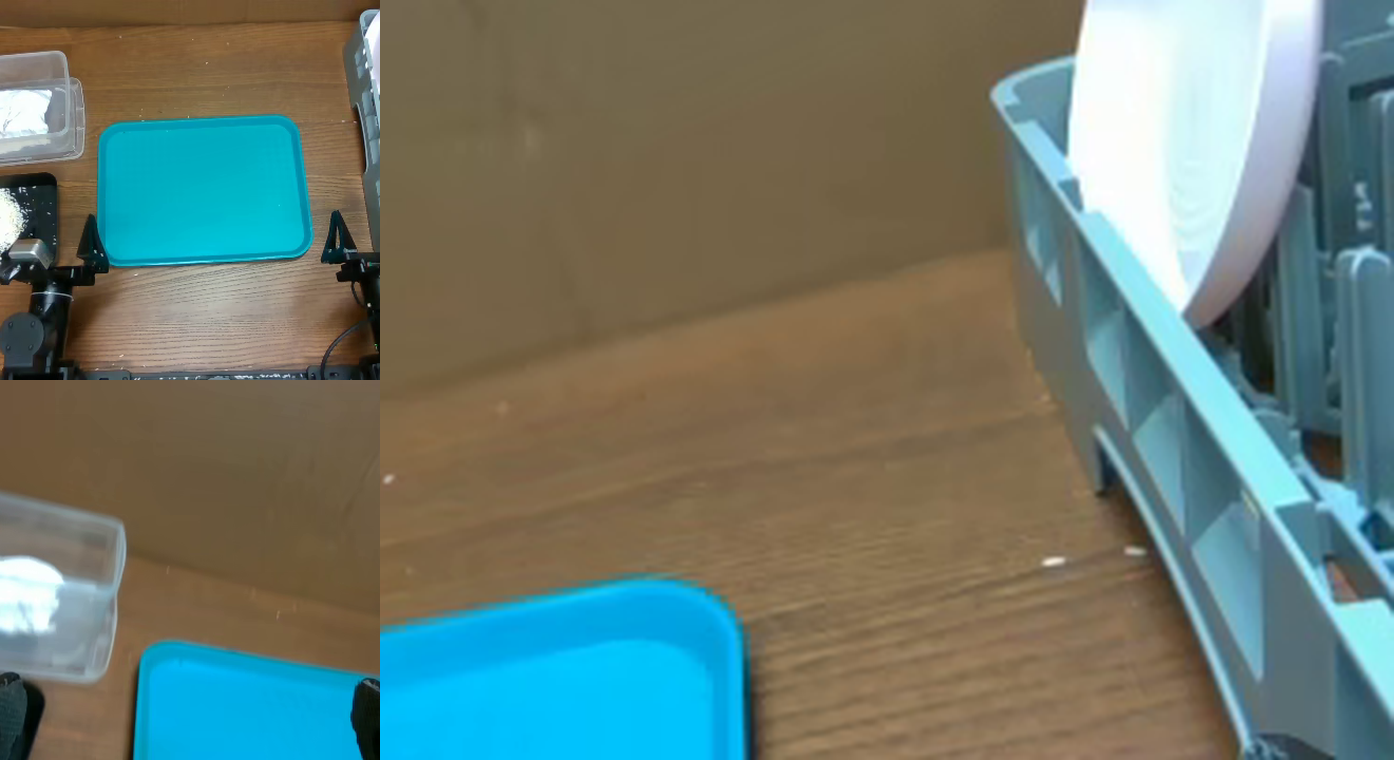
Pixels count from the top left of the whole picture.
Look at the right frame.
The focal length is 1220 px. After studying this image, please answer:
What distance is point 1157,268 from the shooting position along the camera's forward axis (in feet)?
1.44

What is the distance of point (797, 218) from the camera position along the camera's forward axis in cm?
61.6

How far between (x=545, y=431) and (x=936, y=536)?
221mm

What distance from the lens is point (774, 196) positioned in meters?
0.61

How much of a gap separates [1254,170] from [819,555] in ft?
0.62

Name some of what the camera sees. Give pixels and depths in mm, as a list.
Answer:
- plate (1208,39): 445 mm

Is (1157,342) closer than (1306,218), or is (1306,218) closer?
(1157,342)

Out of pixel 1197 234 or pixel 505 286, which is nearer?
pixel 1197 234

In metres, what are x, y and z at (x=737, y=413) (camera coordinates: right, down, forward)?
(-0.068, 0.015, 0.540)

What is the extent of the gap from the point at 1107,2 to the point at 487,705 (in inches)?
13.64

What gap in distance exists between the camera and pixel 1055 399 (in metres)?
0.49

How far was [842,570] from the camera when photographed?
1.401 feet

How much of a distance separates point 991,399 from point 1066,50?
7.32 inches

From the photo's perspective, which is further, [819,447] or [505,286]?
[505,286]

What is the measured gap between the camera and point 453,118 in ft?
1.87

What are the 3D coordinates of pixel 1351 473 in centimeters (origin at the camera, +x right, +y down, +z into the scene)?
(12.9, 2.6, 38.1)

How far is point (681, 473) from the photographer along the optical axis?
0.50 meters

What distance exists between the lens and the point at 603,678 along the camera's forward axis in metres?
0.40
